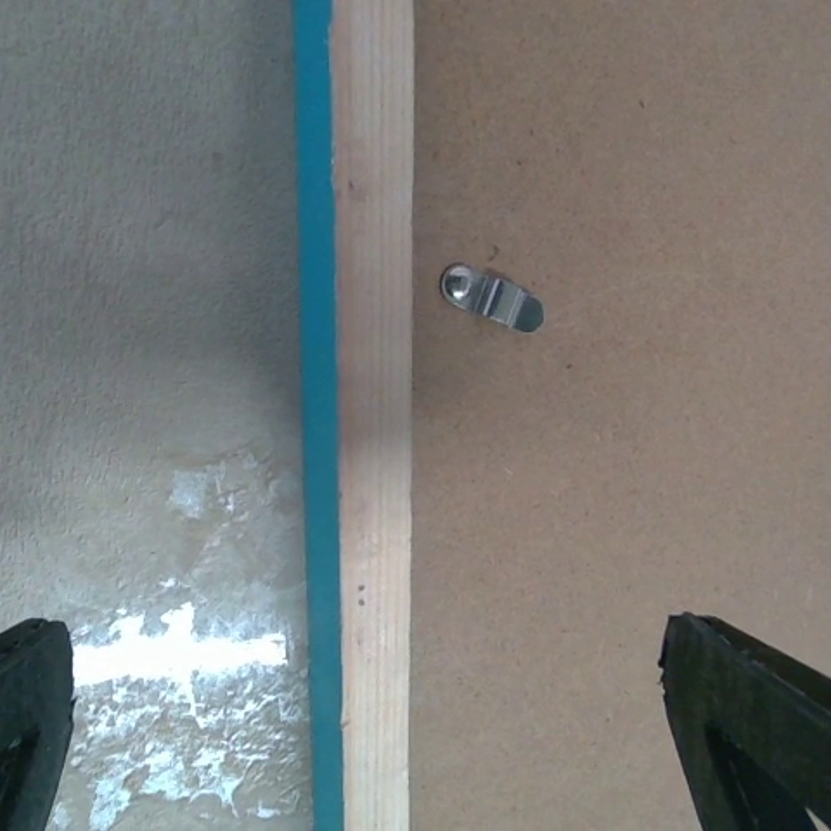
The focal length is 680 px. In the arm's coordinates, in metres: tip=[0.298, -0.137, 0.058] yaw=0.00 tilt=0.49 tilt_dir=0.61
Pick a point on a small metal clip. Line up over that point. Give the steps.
Small metal clip: at (482, 293)
Going straight down, the gripper lands at: (275, 547)
Gap right in the picture ≈ 0.046 m
Gap up in the picture ≈ 0.051 m
Picture right, in the arm's axes = (cos(yaw), sin(yaw)) = (cos(0.00), sin(0.00)) = (1.000, 0.000)
Picture up, in the arm's axes = (-sin(yaw), cos(yaw)) = (0.000, 1.000)
Move = gap right × picture right + gap up × picture up = 0.046 × (1.000, 0.000) + 0.051 × (0.000, 1.000) = (0.046, 0.051) m
New position = tip + move = (0.298, -0.137) + (0.046, 0.051) = (0.344, -0.086) m
Length of the move = √(0.046² + 0.051²) = 0.069 m
Lined up already (within 0.02 m)? 0.069 ≥ 0.02, so no
